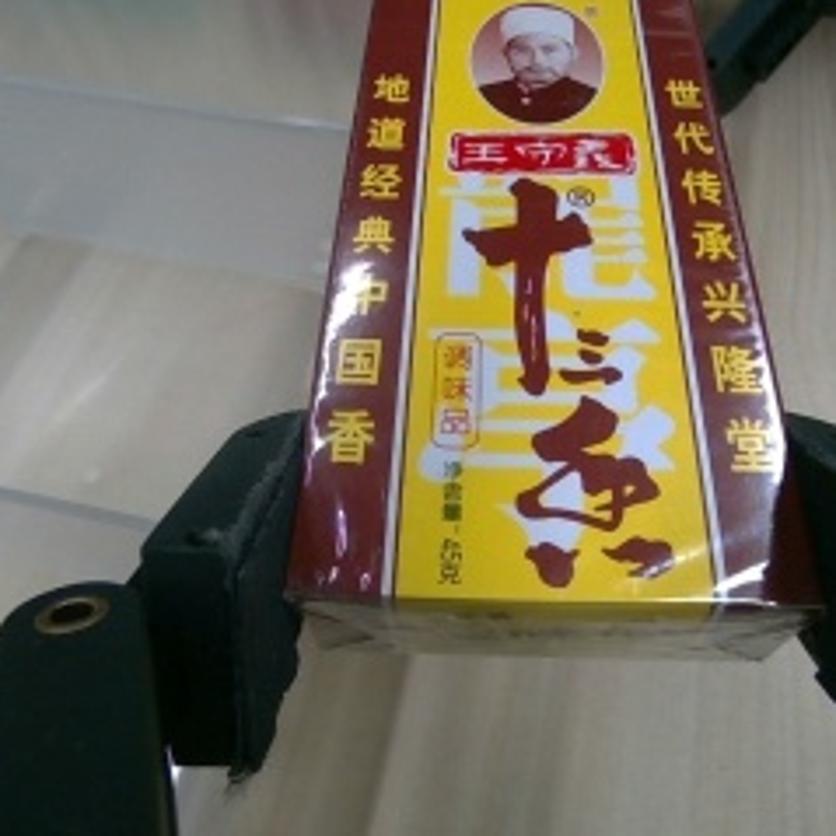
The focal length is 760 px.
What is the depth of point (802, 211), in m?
0.250
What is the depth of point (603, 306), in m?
0.087
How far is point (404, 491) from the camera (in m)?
0.076
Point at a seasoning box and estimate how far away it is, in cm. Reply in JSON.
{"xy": [550, 508], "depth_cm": 7.5}
